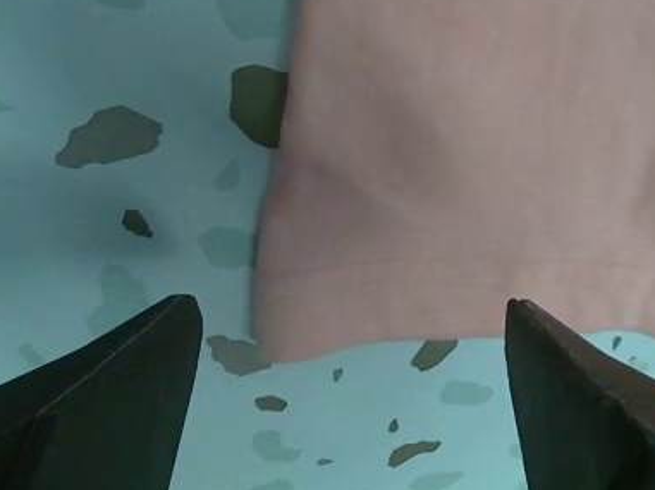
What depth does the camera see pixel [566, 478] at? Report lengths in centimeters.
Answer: 10.1
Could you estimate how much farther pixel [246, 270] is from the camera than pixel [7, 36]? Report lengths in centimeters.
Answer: 4.4
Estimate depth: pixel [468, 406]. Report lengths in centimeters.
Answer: 22.9
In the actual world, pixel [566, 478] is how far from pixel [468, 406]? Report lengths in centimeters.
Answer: 13.0
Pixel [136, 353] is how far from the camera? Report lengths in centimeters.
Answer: 11.4
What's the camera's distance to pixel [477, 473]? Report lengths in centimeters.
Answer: 25.1
